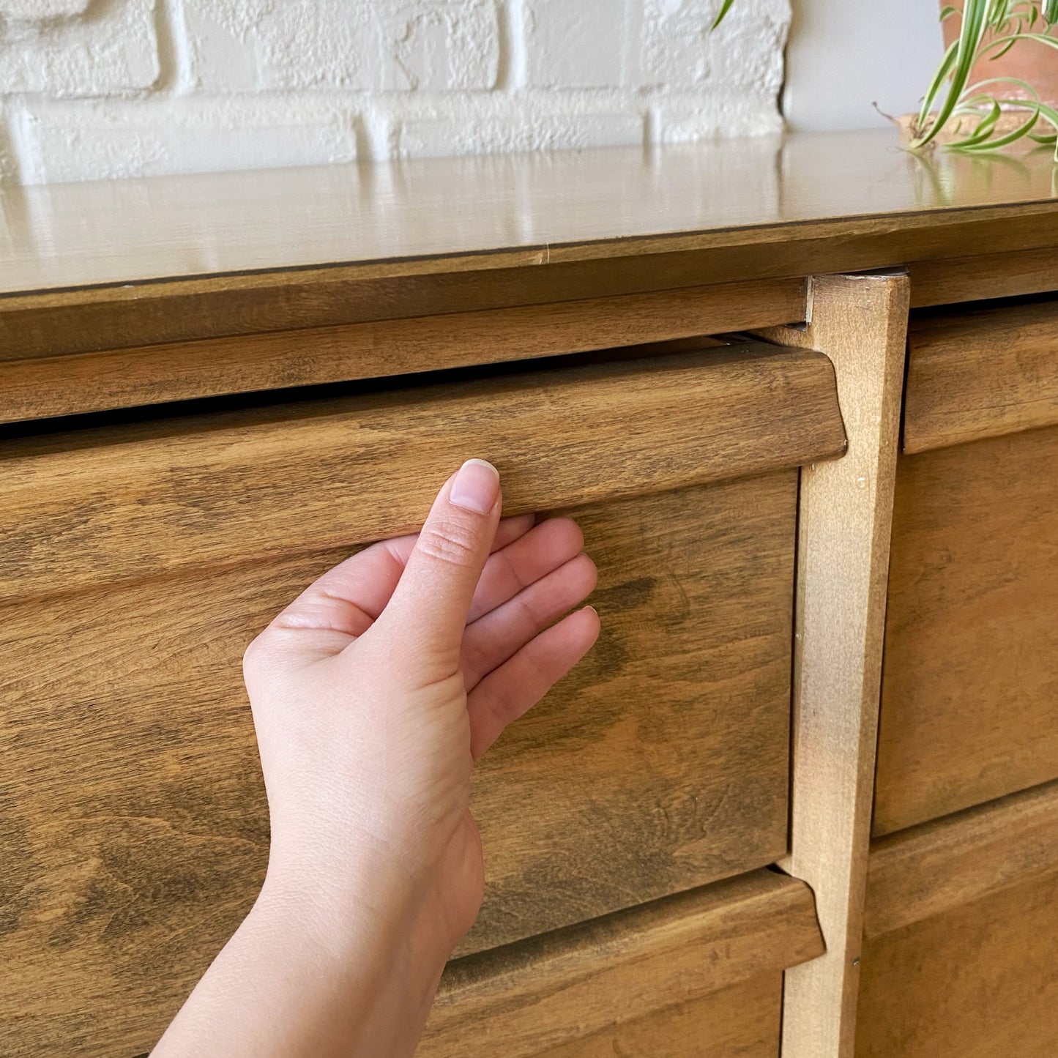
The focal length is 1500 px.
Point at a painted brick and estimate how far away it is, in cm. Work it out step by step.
Position in the image: (181, 137)
Opposite edges: (25, 146), (352, 130)
Size in the image = √((352 - 25)² + (146 - 130)²) = 327 px
Physical size ≈ 19.5 cm
Distance = focal length · physical size / size in the image = 1500 · 19.5 / 327 = 89.4 cm
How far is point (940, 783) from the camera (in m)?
0.67
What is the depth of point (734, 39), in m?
1.01
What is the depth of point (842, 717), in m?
0.62
